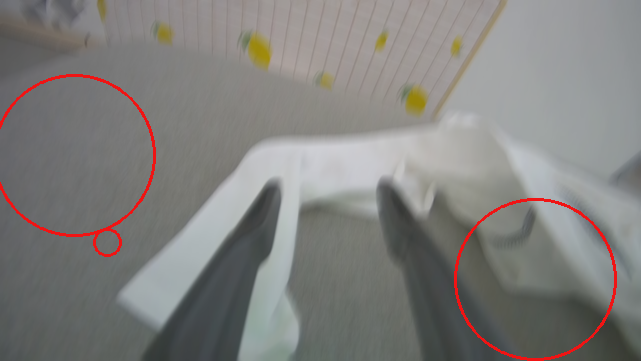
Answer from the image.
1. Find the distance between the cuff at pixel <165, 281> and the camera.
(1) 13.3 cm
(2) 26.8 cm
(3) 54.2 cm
1
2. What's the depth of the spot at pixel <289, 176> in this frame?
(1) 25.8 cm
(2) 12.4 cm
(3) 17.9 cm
3
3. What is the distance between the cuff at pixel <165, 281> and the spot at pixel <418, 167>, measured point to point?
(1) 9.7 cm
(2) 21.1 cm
2
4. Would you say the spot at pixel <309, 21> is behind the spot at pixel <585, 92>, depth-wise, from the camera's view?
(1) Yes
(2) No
2
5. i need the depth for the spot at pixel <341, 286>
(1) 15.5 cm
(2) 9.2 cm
1
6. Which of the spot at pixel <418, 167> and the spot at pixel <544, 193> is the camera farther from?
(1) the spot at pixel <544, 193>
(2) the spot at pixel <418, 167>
2
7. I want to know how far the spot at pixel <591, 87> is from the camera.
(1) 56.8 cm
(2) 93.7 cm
2
